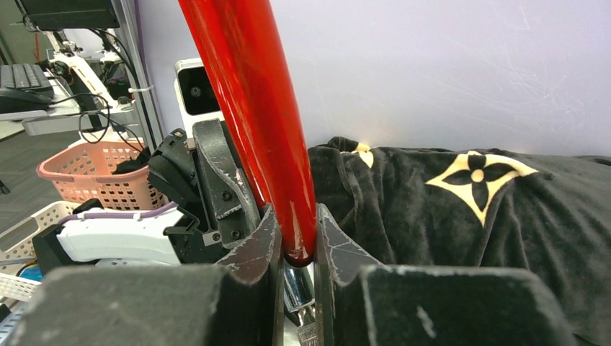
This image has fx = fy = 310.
The spot at pixel (x=437, y=31) is at a depth of 532 mm.
The spot at pixel (x=416, y=66) is at a depth of 565 mm.
The spot at pixel (x=300, y=218) lies at roughly 105 mm from the camera.
Seen from the camera, the spot at pixel (x=62, y=245) lies at a depth of 410 mm.
The spot at pixel (x=49, y=166) sits 735 mm from the camera.
As the crow flies, the spot at pixel (x=416, y=66) to the spot at pixel (x=437, y=31) is 65 mm.
